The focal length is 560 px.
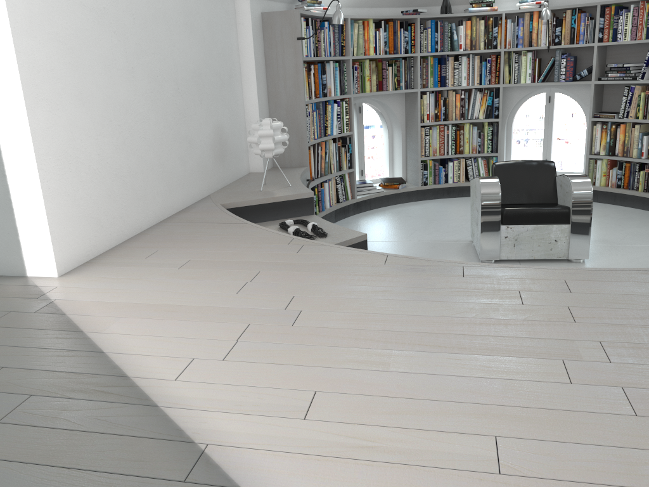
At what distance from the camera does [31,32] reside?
95.1 inches

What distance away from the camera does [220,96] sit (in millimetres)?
4377

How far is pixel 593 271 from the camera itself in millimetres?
2323

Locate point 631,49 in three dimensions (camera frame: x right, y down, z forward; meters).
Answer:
(3.17, -1.83, 5.81)

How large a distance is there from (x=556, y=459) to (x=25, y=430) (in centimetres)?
131

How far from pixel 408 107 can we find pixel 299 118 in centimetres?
194

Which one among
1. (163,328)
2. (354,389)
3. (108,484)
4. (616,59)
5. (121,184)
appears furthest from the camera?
(616,59)

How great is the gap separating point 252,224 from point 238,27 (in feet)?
7.16

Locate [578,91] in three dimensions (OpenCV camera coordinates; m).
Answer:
(2.84, -1.51, 6.29)

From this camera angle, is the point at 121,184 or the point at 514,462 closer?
the point at 514,462

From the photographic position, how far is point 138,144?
128 inches

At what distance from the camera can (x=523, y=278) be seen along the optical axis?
229cm

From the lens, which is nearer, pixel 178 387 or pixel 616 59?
pixel 178 387

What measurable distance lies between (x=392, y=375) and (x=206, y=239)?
1709mm

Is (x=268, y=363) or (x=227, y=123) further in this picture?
(x=227, y=123)

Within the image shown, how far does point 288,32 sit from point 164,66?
5.49 ft

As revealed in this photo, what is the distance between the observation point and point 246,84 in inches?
190

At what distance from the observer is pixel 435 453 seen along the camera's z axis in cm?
129

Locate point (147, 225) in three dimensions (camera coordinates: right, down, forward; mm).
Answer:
(-1054, -7, 3356)

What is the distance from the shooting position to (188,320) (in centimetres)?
206

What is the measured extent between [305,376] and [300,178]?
10.7 ft

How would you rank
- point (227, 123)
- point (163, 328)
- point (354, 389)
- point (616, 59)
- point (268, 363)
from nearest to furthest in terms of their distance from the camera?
point (354, 389) → point (268, 363) → point (163, 328) → point (227, 123) → point (616, 59)

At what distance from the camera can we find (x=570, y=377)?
157cm
